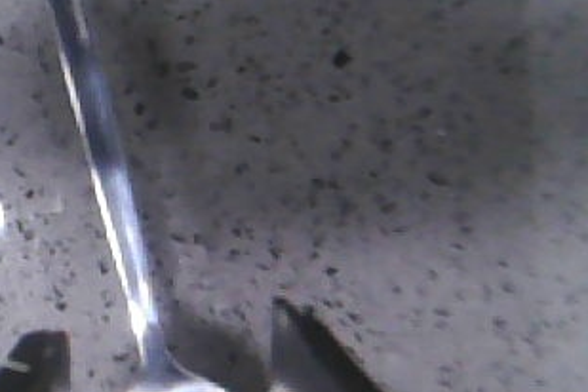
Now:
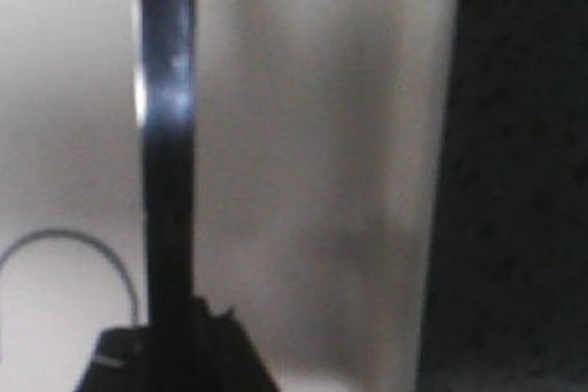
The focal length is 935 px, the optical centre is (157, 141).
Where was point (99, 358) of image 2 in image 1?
on the gripper
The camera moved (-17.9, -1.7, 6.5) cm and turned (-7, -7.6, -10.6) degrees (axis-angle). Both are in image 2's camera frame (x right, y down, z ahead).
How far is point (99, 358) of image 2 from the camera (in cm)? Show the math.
In image 1: it moves with the camera, so can't triangulate
Estimated depth ≈ 10.2 cm
